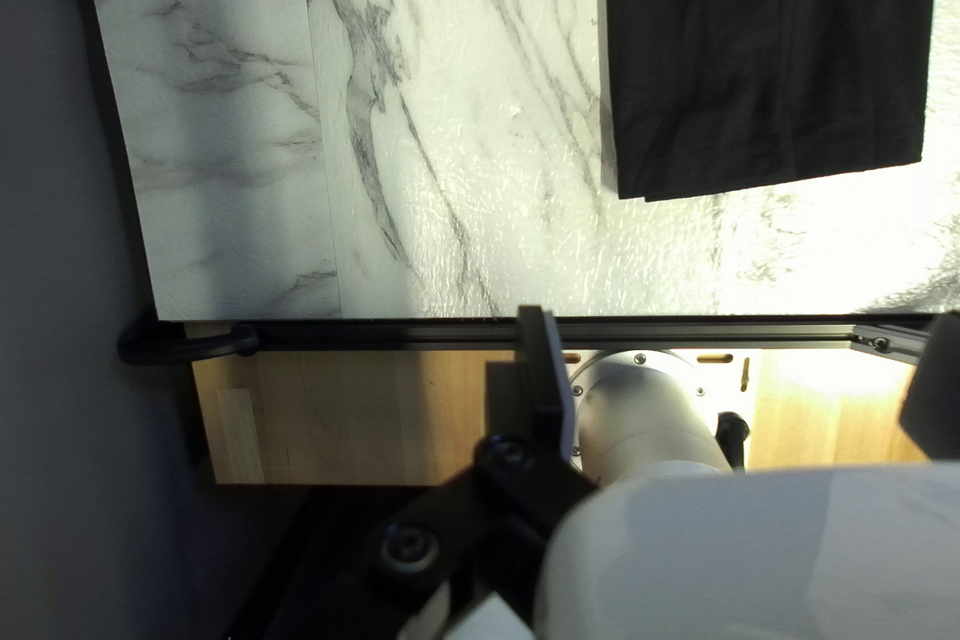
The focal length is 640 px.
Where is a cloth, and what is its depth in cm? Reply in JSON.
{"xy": [770, 88], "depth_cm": 42.6}
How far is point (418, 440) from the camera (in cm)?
56.5
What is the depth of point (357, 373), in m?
0.55
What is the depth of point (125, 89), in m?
0.48
